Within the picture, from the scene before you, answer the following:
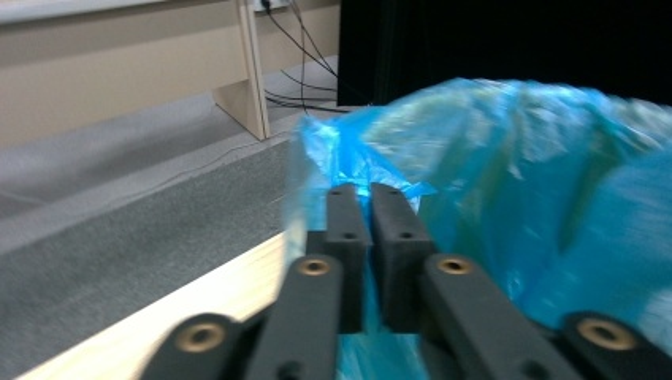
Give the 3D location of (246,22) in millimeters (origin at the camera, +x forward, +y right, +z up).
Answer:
(1368, -358, 670)

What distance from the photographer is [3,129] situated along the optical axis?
108.8cm

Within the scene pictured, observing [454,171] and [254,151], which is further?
[254,151]

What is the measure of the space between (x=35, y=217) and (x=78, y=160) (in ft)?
1.224

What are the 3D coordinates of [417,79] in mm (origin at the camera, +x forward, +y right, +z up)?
(1418, 337, 457)

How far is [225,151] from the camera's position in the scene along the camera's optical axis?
65.28 inches

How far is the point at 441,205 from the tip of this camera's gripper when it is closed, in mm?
101

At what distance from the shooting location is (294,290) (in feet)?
0.208

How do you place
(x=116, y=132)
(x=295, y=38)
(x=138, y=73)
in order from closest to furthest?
(x=138, y=73)
(x=295, y=38)
(x=116, y=132)

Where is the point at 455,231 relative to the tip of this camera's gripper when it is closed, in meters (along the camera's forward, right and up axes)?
(0.092, 0.062, -0.017)

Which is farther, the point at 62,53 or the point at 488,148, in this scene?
the point at 62,53

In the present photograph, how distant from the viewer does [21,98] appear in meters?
1.077

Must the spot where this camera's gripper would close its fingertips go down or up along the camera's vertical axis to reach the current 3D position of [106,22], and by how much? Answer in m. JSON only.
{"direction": "up", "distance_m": 0.554}

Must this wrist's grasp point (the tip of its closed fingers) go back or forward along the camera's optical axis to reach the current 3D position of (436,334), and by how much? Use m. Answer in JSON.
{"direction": "back", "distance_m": 0.044}

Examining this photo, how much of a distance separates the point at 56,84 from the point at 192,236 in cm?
65.9

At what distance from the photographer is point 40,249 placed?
1182mm

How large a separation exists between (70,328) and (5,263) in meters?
0.392

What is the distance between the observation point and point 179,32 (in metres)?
1.256

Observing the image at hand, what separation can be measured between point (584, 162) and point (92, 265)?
137.0 centimetres

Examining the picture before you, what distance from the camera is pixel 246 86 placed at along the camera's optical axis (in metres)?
1.593

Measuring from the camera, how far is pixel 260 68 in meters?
1.508

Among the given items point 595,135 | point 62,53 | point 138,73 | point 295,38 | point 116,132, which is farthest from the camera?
point 116,132

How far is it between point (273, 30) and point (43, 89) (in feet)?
2.740

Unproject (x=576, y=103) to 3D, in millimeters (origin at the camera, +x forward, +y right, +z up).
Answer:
(201, 142, 51)

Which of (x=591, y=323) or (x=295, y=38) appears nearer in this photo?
(x=591, y=323)

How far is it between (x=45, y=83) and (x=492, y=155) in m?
1.394

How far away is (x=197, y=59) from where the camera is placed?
1347 mm
